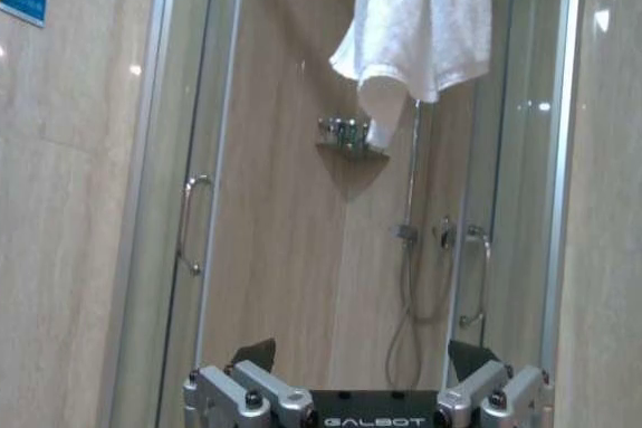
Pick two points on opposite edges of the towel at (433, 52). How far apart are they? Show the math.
True size ≈ 29.6 cm
Edge pixels: (336, 52), (489, 52)
Size in the image = 489 − 336 = 153 px
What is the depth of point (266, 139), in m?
1.335
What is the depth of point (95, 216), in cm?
98.2
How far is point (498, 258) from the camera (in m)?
1.079
